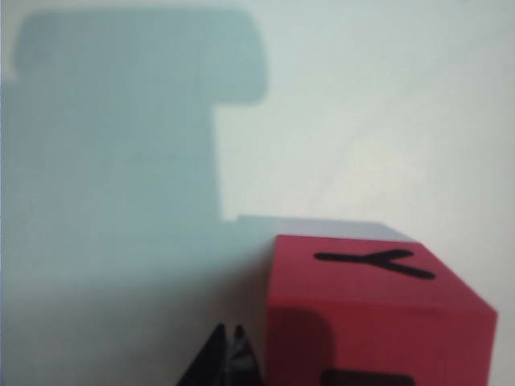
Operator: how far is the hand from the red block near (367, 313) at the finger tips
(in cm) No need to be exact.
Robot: 4
